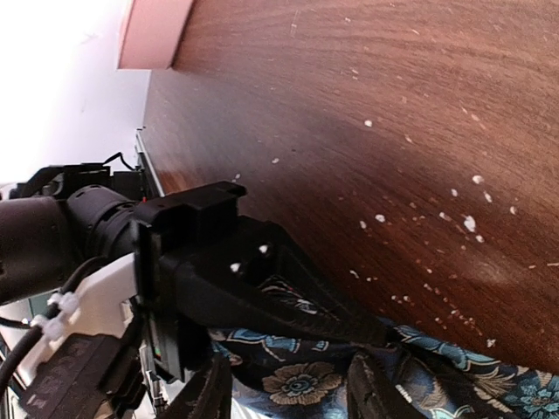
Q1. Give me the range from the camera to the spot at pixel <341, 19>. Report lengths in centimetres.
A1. about 13.0cm

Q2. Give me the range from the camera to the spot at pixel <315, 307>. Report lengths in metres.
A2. about 0.120m

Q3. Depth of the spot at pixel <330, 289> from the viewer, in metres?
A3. about 0.122m

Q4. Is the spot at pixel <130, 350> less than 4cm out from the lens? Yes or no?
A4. no

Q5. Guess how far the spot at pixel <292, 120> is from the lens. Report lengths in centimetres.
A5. about 16.7cm

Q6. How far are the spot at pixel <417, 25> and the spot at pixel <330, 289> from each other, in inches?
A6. about 4.6in

